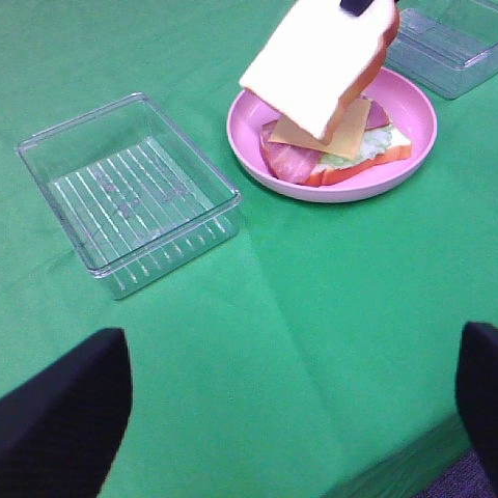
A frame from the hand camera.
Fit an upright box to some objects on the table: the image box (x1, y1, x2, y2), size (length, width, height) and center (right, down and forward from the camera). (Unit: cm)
1. clear plastic container: [18, 93, 241, 299]; [19.1, 13.5, 4.9]; [-10.8, -5.7, 48.2] cm

